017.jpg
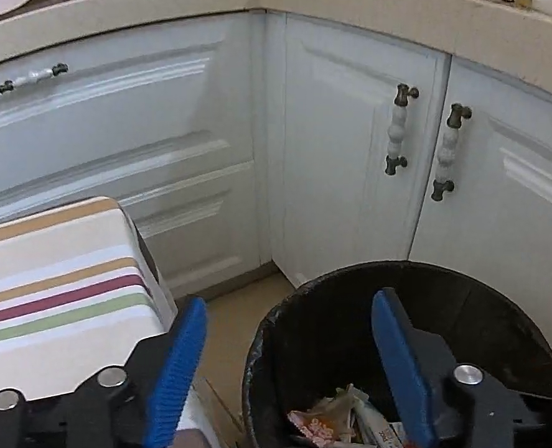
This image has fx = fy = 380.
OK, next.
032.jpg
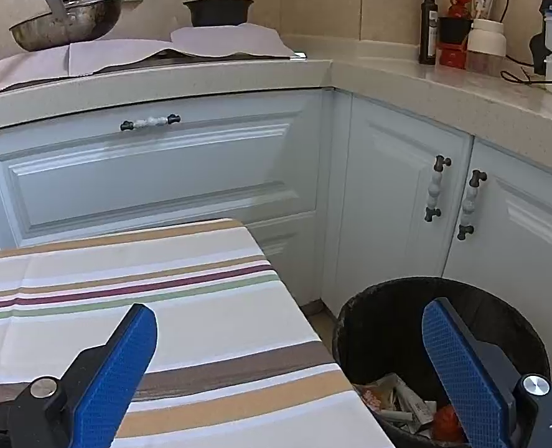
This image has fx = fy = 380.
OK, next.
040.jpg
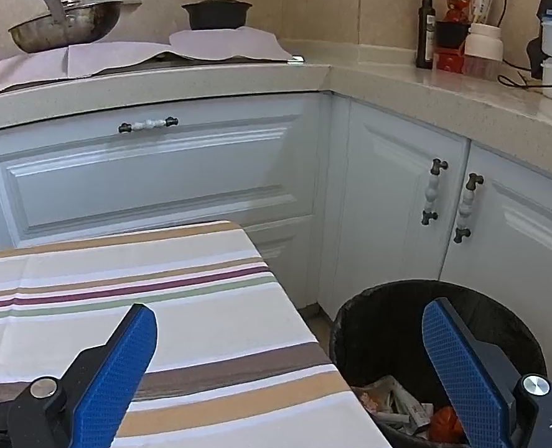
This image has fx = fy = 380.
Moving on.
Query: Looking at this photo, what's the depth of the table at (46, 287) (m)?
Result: Around 0.371m
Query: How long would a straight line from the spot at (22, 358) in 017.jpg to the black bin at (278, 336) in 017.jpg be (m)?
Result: Around 0.204m
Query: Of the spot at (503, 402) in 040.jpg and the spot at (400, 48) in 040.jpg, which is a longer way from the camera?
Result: The spot at (400, 48) in 040.jpg
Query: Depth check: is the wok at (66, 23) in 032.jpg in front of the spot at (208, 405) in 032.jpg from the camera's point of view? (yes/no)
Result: No
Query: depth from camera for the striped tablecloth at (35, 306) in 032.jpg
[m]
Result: Around 0.341m
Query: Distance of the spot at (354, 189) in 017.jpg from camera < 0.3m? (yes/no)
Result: No
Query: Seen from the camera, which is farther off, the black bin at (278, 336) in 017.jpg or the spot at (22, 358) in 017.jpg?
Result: The black bin at (278, 336) in 017.jpg
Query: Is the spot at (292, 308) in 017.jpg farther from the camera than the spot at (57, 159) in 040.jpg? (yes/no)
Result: No
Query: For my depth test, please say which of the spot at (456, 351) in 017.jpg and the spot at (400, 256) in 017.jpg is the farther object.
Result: The spot at (400, 256) in 017.jpg
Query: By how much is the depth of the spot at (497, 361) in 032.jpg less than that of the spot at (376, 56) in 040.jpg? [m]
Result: 0.822m
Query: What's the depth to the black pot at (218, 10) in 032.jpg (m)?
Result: Around 0.876m
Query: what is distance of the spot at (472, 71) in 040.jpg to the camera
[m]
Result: Around 0.849m
